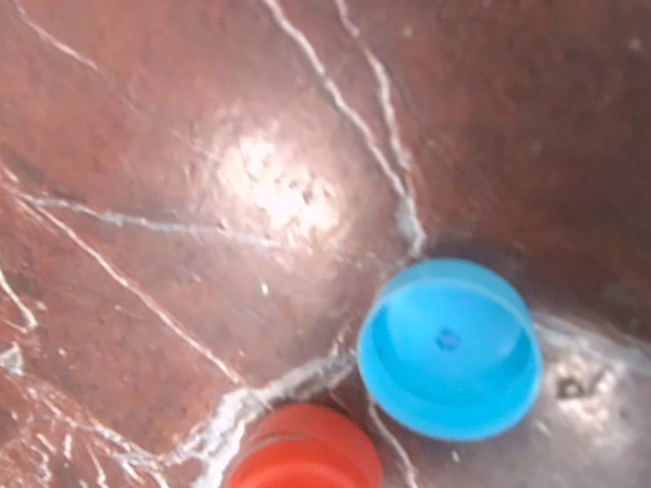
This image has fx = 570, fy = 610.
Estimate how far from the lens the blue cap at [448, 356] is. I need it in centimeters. It's 9.2 centimeters away.
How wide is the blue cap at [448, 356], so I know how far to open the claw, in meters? That'd be about 0.027 meters.
